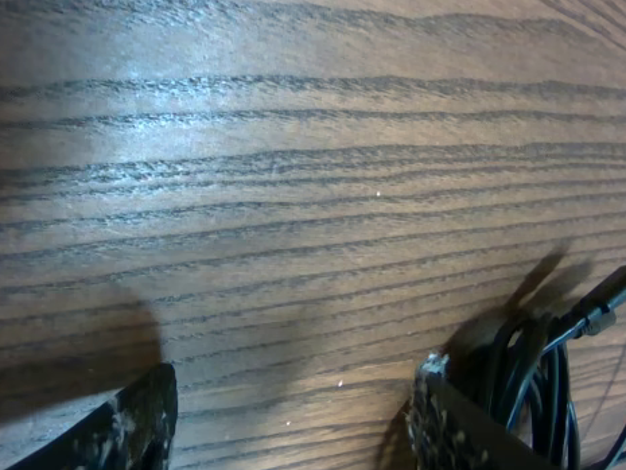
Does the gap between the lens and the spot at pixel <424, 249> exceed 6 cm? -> yes
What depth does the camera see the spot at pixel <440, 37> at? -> 12.0 cm
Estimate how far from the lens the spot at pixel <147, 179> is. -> 8.9 cm
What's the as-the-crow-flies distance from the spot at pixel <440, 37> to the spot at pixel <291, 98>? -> 5.0 cm
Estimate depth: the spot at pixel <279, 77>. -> 9.8 cm
